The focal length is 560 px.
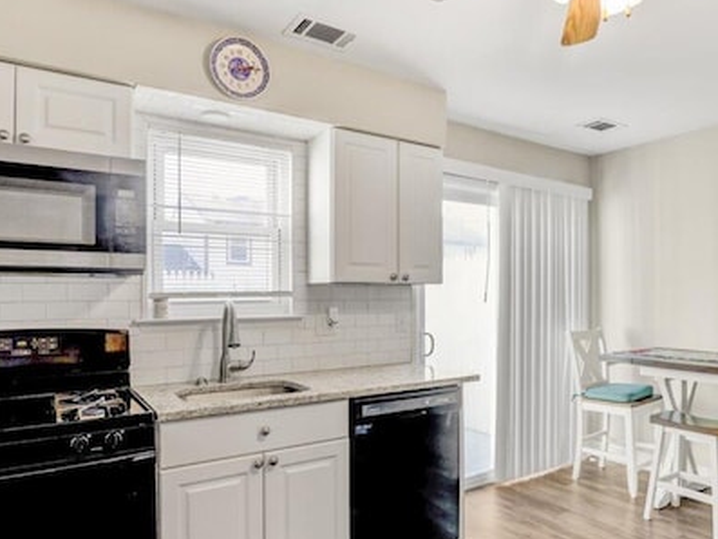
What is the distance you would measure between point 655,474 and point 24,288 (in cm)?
332

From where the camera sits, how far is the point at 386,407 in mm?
2575

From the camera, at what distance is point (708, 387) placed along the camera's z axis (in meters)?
3.62

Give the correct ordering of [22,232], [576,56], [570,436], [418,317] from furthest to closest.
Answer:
[570,436] → [418,317] → [576,56] → [22,232]

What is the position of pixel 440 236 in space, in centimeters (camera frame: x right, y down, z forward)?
(48, -19, 324)

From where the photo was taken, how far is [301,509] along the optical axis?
7.79 ft

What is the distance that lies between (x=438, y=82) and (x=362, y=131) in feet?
1.84

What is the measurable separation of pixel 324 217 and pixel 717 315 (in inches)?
110

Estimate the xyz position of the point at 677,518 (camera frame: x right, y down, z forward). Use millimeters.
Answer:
(1889, 1478, 3072)

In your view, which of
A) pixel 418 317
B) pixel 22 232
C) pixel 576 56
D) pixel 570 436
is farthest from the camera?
pixel 570 436

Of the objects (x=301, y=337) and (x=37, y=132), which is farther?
(x=301, y=337)

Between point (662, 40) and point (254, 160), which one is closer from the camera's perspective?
point (662, 40)

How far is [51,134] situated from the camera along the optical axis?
233 centimetres

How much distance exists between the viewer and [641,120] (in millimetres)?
3636

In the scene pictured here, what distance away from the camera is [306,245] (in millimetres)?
3159

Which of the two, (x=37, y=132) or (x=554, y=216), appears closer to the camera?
(x=37, y=132)

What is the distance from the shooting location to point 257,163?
310 cm

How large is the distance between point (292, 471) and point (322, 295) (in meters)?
1.09

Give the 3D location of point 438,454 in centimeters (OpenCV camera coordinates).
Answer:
(40, 92, 272)

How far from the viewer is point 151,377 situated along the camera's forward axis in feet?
8.83

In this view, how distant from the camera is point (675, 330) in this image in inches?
153

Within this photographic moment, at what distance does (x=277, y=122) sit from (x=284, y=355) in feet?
3.90

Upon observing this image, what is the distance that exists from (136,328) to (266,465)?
89cm
